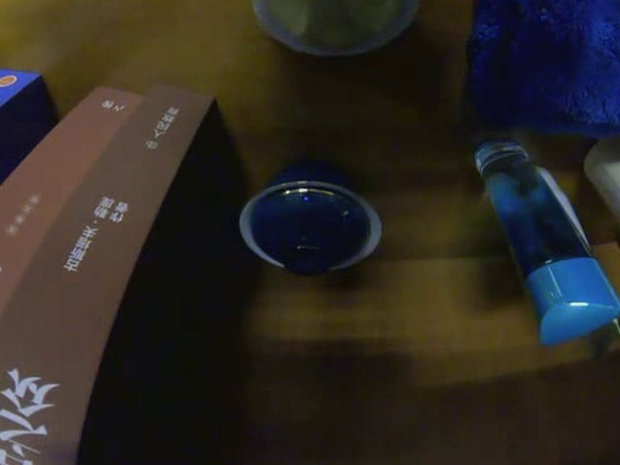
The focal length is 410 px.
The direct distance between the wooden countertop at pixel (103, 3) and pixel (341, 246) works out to twenty centimetres.
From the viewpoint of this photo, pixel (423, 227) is twenty-eight centimetres away.
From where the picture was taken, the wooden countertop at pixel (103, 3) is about sixteen centimetres away.
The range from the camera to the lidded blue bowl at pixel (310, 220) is twenty centimetres.
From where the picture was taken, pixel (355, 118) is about twenty-one centimetres away.
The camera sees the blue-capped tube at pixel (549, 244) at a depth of sixteen centimetres.
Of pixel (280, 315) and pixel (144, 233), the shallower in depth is pixel (144, 233).
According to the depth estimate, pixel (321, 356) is twenty-five centimetres from the camera.
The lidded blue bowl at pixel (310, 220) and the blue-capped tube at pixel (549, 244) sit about twelve centimetres from each other.
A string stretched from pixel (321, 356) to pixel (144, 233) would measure sixteen centimetres.
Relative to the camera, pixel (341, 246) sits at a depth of twenty-two centimetres.
